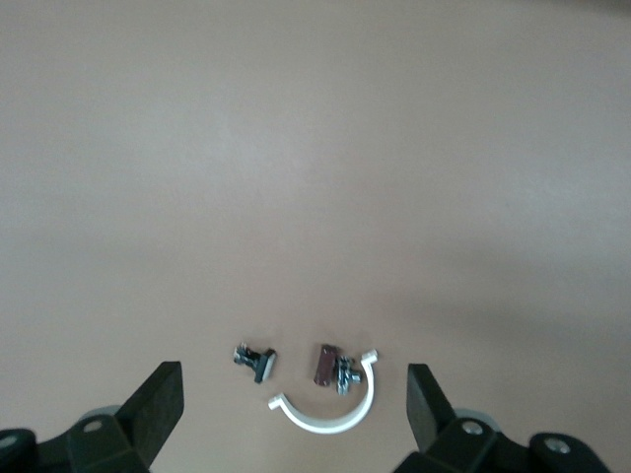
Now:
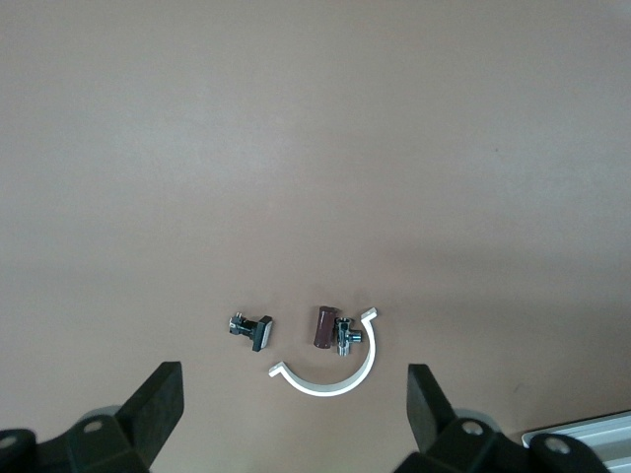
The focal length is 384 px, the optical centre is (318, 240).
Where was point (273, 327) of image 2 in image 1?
[276, 361]
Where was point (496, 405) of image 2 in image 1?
hidden
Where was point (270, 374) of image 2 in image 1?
[270, 406]
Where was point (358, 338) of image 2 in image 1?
[357, 378]
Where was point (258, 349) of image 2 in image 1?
[260, 381]
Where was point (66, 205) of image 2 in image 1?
[90, 228]
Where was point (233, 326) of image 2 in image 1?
[237, 356]
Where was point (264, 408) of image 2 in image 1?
[262, 437]
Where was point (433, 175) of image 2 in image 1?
[442, 225]
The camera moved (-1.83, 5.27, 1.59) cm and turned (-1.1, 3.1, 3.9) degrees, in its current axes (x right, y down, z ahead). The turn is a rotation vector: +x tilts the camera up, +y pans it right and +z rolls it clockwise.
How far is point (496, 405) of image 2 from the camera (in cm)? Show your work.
Same point in image 1: hidden, so can't triangulate
Estimated depth: about 62.5 cm
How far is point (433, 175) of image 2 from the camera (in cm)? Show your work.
Same point in image 1: (442, 225)
Lens distortion: small
With the camera's turn undone = (442, 225) rotated by (1.1, -3.1, -3.9) degrees = (418, 210)
Shift in y = 210 - 175 = 35 px
Pixels from centre = 210 - 240 = -30 px
Depth = (focal length * move down - pixels from centre * move ahead) / shift = (384 * 5.27 - (-30) * 1.59) / 35 = (2023.68 - (-47.7)) / 35 = 2071.38 / 35 = 59.2 cm
